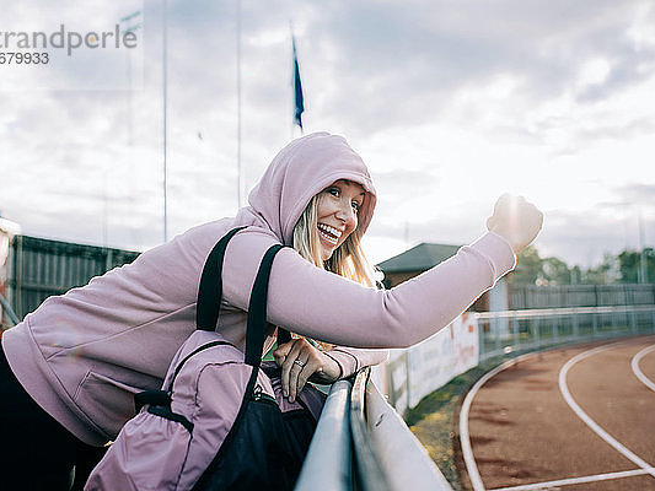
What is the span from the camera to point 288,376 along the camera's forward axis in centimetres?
155

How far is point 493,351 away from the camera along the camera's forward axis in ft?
56.0

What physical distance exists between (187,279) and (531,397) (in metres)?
11.6

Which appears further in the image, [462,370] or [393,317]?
[462,370]

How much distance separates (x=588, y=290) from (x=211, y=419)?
124 ft

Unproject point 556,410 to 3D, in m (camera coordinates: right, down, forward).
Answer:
(4.04, 2.92, 10.58)

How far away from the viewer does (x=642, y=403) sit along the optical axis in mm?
11389

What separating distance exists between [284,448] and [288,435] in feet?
0.22

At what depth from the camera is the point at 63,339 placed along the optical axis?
5.13 feet

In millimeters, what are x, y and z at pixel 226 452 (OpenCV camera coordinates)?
(-189, 388, 1122)

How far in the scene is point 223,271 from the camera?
1.35m

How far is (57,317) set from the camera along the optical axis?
1.62 metres

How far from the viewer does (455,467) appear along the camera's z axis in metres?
7.01

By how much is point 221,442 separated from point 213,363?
16 cm

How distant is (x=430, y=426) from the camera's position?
9.09 metres

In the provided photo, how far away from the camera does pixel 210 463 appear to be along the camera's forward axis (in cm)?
112

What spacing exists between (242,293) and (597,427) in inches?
377

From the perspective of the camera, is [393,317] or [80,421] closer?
[393,317]

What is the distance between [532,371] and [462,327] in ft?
7.66

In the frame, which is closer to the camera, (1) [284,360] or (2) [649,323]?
(1) [284,360]

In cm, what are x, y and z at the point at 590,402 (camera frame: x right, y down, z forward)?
(502, 299, 1144)

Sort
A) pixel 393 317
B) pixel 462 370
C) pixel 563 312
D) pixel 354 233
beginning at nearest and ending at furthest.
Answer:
pixel 393 317 → pixel 354 233 → pixel 462 370 → pixel 563 312

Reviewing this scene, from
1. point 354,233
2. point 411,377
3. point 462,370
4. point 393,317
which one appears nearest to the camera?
point 393,317
